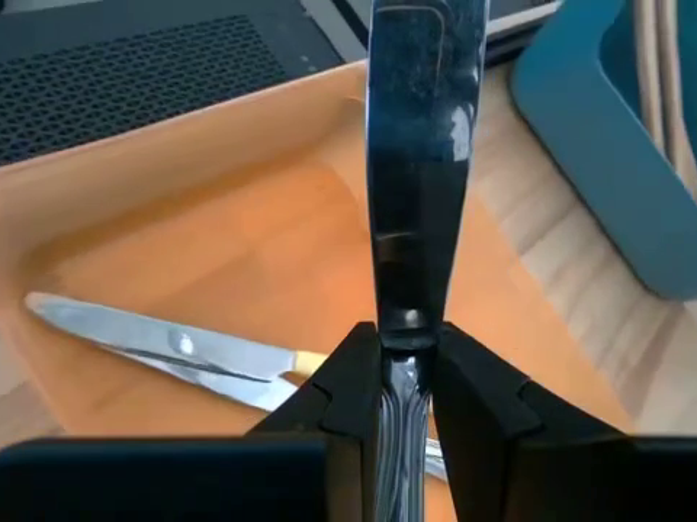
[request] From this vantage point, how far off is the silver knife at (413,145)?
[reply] about 3.0 in
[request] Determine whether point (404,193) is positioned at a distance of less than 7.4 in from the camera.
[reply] yes
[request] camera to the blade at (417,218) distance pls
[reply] about 3.2 in
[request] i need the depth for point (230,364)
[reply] about 7.9 in
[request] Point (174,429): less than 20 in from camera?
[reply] yes
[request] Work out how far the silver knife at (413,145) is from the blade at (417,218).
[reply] about 0.5 in
